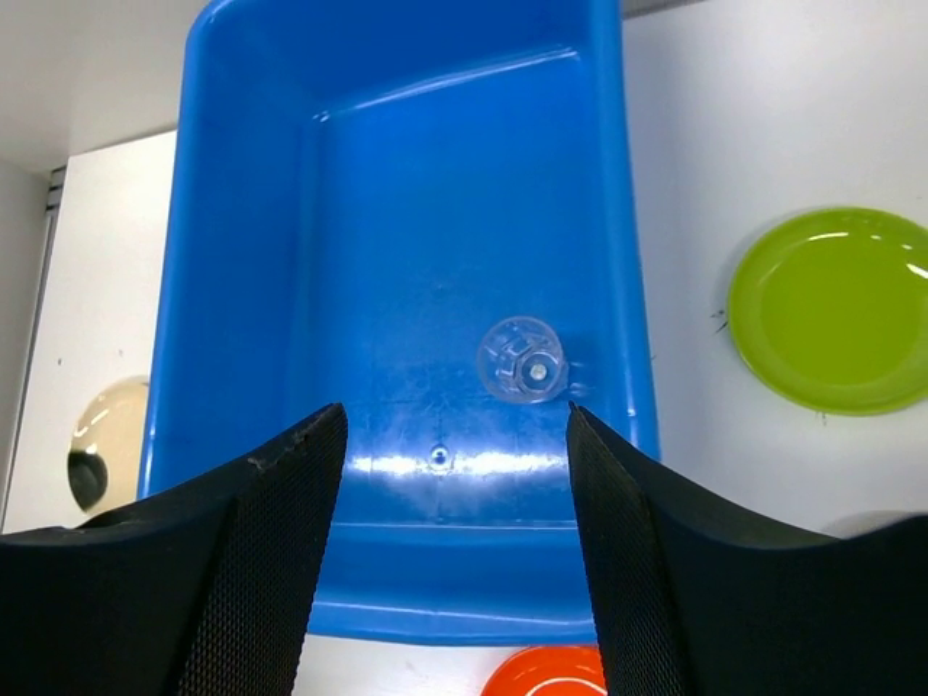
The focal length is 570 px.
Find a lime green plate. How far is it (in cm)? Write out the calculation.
Position in the image: (830, 290)
Edge pixels: (827, 210), (827, 411)
Span in the image = 411 - 210 = 201 px
True span ≈ 14.7 cm
Depth = focal length · true span / span in the image = 570 · 14.7 / 201 = 41.7 cm
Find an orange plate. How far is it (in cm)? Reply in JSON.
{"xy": [537, 670], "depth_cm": 42.4}
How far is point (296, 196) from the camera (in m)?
0.579
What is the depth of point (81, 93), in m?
0.644
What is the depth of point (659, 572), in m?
0.072
